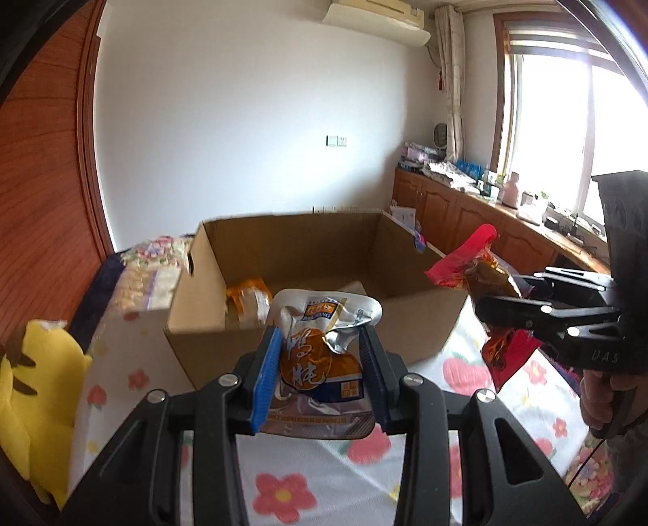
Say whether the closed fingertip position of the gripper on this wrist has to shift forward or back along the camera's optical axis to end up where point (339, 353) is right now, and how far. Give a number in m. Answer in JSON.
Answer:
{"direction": "back", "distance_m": 0.024}

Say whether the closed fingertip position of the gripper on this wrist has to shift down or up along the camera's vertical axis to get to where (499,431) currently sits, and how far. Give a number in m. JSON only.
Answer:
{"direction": "down", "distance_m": 0.018}

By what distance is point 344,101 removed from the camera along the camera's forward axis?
1.614 m

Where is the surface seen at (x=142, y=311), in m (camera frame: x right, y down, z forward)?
(-0.290, 0.069, 0.323)

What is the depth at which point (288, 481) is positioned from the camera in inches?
6.20

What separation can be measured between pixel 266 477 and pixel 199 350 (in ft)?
0.430

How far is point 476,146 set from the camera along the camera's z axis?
1.554 m

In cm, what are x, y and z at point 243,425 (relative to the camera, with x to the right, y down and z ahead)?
(-2.5, 5.0, 6.5)

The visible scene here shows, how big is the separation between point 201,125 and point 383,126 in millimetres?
1444

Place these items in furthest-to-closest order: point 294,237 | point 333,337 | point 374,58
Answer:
point 374,58
point 294,237
point 333,337

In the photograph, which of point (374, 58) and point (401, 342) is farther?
point (374, 58)

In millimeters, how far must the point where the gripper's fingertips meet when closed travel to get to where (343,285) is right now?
299

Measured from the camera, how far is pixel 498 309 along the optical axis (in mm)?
136

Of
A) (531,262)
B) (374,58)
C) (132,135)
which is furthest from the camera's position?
(374,58)

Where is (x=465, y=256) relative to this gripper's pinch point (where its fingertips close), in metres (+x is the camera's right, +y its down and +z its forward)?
(0.113, -0.045, 0.042)

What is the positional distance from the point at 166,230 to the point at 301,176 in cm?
116.5

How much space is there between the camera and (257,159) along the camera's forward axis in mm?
1665

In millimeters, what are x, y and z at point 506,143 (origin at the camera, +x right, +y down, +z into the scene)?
(1432, -973, 1350)

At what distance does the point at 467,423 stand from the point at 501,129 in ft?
6.867

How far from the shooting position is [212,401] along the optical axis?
65 millimetres

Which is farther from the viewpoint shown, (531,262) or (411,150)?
(411,150)

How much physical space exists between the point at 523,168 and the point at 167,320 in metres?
2.165

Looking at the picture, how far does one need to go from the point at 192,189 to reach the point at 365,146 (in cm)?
140.6

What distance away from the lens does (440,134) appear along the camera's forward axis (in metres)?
1.856

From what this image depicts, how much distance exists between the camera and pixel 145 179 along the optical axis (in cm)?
141.2

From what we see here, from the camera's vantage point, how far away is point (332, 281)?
426 millimetres
